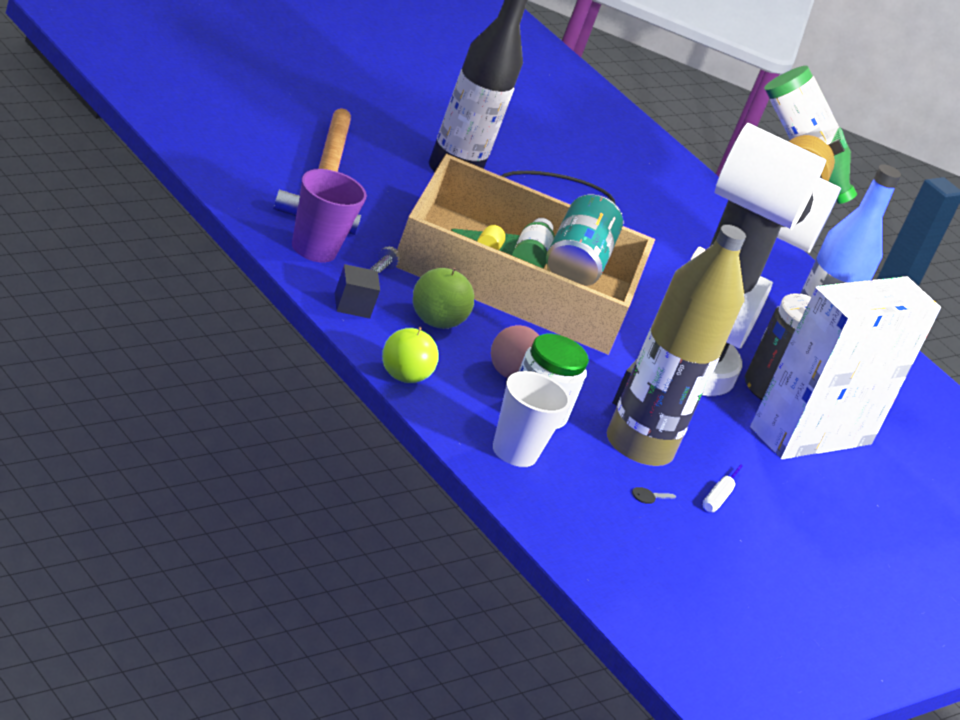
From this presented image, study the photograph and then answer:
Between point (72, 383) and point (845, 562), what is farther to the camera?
point (72, 383)

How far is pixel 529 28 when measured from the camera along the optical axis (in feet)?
12.678

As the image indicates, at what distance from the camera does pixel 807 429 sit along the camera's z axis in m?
3.041

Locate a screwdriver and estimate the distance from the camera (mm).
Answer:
[720, 492], 2911 mm

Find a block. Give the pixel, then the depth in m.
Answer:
(357,291), 2.990 m

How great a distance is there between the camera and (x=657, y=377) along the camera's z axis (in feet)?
9.459

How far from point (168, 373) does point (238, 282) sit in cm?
33.9

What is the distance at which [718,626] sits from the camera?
8.931 feet

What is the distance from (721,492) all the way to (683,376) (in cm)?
15.1

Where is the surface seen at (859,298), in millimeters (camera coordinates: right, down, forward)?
(462, -75, 2986)

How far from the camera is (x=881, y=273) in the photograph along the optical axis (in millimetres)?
4828

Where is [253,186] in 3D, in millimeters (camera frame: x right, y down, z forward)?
(-295, -226, 3188)

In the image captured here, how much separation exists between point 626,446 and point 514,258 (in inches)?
12.20

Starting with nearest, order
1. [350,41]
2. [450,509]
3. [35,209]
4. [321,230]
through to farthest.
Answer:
[321,230] < [350,41] < [450,509] < [35,209]

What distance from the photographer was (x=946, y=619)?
9.438ft

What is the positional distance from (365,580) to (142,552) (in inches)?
13.46

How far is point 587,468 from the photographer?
114.05 inches

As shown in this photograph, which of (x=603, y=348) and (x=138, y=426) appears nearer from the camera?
(x=603, y=348)

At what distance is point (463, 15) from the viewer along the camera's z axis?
12.551 ft
